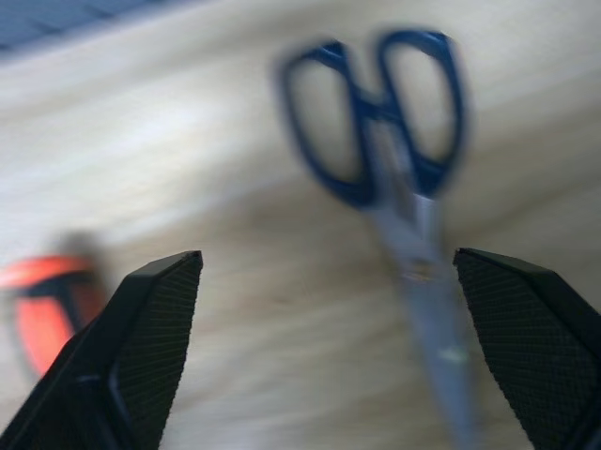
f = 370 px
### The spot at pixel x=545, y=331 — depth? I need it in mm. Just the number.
68

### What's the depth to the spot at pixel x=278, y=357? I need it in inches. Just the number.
6.1

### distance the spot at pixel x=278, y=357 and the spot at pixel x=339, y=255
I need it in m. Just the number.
0.050

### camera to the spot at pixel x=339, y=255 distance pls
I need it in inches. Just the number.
6.4

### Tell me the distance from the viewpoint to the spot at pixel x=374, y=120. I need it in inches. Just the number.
6.8

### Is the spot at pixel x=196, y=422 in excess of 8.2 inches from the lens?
No

